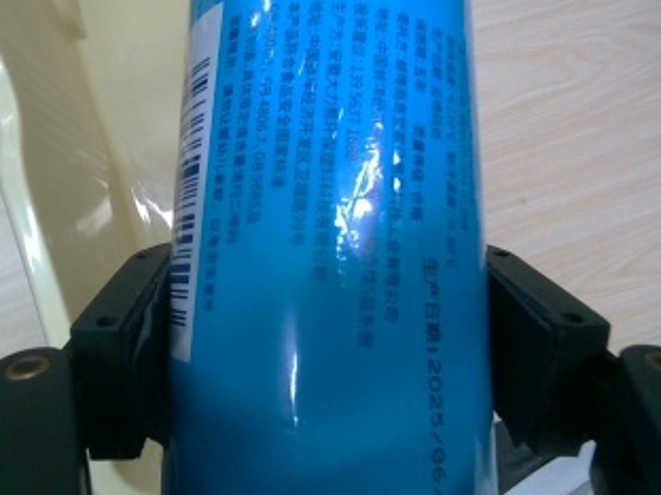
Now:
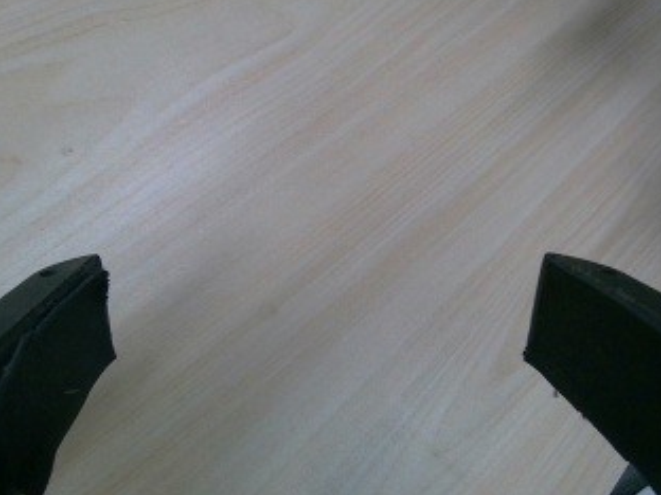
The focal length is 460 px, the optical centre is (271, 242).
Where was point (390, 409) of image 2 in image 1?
[561, 264]
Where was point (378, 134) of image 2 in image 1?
[599, 140]
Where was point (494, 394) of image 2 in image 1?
[615, 282]
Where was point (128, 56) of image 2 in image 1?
[496, 75]
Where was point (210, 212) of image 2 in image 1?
[511, 152]
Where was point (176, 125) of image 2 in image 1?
[507, 111]
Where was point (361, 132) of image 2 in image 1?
[591, 136]
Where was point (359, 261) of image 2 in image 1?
[569, 196]
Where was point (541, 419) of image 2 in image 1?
[635, 305]
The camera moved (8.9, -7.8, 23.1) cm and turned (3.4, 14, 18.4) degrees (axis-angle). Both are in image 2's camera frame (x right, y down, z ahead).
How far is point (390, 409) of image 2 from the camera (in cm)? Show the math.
Match in image 1: (561, 264)
Lens distortion: small
Without the rotation = (561, 264) rotated by (-3.4, -14, -18.4) degrees = (421, 221)
Parallax in y = 221 - 409 = -188 px
Pixels from centre = 221 - 242 = -21 px
Depth = (focal length * move down - pixels from centre * move ahead) / parallax = (460 * (-7.8) - (-21) * 23.1) / (-188) = (-3588 - (-485.1)) / (-188) = -3102.9 / (-188) = 16.5 cm
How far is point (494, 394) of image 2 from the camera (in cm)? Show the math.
Match in image 1: (615, 282)
Lens distortion: small
Without the rotation = (615, 282) rotated by (-3.4, -14, -18.4) degrees = (466, 222)
Parallax in y = 222 - 394 = -172 px
Pixels from centre = 222 - 242 = -20 px
Depth = (focal length * move down - pixels from centre * move ahead) / parallax = (460 * (-7.8) - (-20) * 23.1) / (-172) = (-3588 - (-462)) / (-172) = -3126 / (-172) = 18.2 cm
